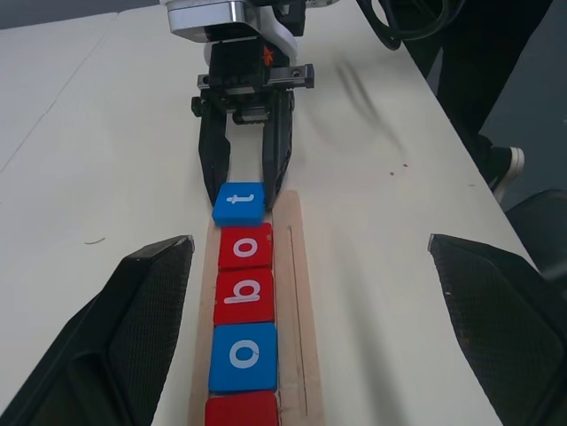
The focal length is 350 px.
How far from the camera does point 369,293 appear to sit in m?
0.187

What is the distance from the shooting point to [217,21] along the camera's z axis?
17.2cm

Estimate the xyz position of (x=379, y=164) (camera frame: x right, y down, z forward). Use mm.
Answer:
(67, -35, 245)

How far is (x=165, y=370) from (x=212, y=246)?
13.0 cm

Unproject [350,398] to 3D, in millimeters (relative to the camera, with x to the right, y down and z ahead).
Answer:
(30, 82, 156)

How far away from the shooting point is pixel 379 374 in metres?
0.161

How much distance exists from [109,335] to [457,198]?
0.214m

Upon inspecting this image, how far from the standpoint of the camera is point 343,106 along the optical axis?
0.294 meters

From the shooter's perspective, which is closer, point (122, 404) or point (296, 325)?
point (122, 404)

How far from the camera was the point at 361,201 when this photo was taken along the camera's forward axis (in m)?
0.225

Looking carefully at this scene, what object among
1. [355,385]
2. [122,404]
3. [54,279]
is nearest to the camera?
[122,404]

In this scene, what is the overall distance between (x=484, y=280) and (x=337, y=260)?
12.6 cm

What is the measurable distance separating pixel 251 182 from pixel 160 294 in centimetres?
15.2

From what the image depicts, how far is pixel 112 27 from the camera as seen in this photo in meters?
0.494

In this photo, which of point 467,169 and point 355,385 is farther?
point 467,169

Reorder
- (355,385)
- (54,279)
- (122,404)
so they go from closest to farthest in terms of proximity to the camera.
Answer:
(122,404), (355,385), (54,279)

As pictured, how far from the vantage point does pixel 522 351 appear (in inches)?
2.57

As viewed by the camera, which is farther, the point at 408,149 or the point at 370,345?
the point at 408,149

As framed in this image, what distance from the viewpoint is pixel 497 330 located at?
0.072 m

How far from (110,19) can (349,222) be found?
521 mm

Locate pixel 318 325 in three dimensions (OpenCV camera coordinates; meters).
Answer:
(0.017, 0.056, 0.178)

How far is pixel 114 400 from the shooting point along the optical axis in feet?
0.204

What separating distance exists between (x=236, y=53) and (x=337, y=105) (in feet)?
0.360
